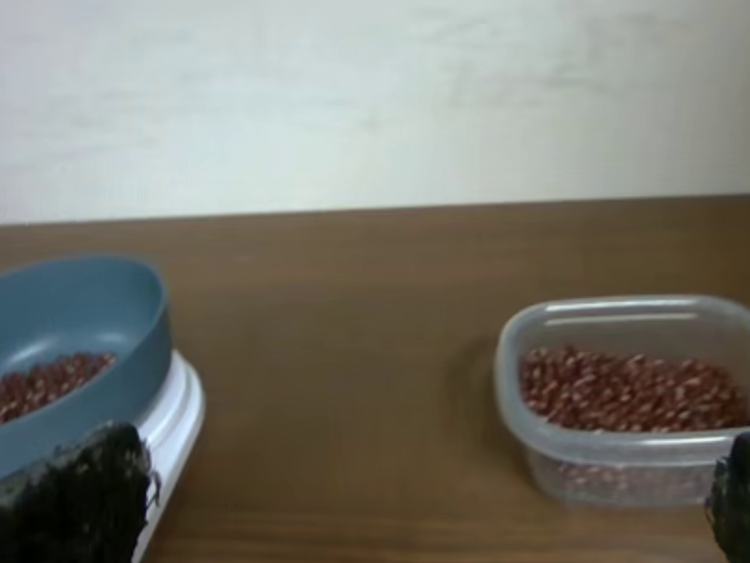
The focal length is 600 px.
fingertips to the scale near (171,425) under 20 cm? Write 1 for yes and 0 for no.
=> 0
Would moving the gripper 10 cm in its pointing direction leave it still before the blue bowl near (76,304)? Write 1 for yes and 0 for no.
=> 1
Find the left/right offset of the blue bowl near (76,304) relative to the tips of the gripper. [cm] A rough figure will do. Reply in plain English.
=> I'd say 26 cm left.
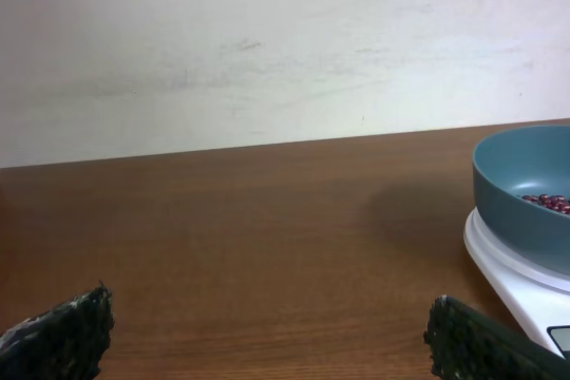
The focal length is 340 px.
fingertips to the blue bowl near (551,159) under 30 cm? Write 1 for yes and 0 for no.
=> 0
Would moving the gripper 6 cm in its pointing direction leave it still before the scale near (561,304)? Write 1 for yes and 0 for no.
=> 1
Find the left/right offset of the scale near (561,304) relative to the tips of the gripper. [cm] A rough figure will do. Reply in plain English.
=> I'd say 21 cm right.
